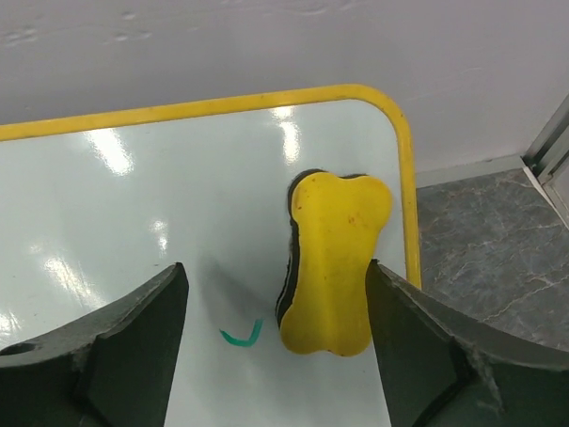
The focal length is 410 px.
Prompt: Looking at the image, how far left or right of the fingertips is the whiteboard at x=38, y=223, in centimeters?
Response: Left: 9.6 cm

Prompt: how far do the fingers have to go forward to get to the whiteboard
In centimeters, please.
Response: Around 2.2 cm

